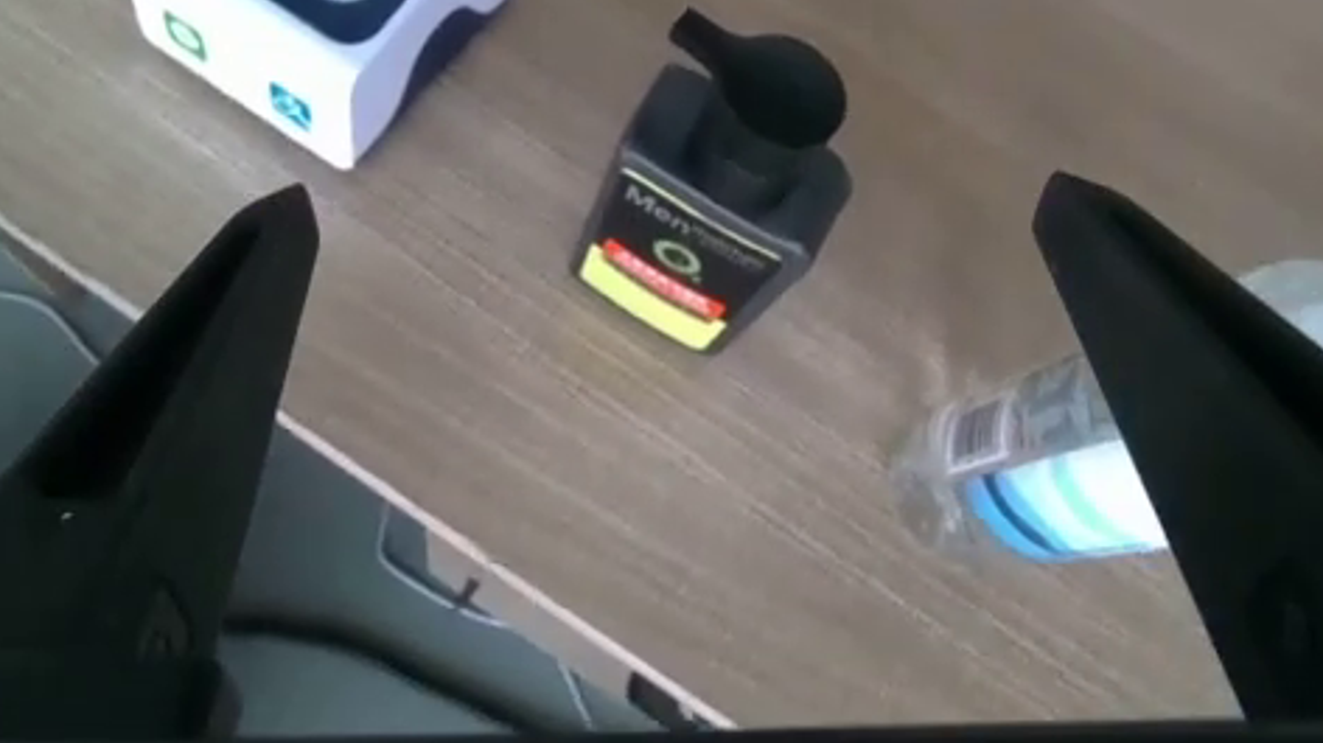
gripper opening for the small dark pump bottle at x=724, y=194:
6.2 centimetres.
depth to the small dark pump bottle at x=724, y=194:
24.3 centimetres.
